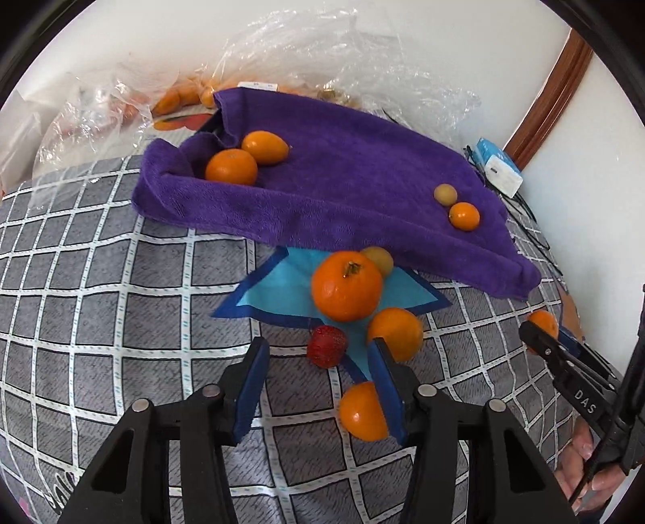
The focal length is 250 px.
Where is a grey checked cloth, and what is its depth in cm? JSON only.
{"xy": [108, 295], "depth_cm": 11.2}
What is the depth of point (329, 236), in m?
0.161
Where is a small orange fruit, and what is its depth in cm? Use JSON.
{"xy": [234, 166], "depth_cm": 15.5}
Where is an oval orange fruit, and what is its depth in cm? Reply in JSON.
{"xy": [346, 282], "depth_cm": 12.9}
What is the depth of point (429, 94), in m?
0.295
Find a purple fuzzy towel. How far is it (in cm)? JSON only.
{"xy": [357, 181], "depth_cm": 22.3}
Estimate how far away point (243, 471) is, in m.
0.091
